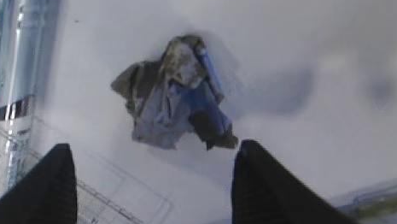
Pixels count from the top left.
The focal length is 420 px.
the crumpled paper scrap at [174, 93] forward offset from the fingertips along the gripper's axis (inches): 0.6
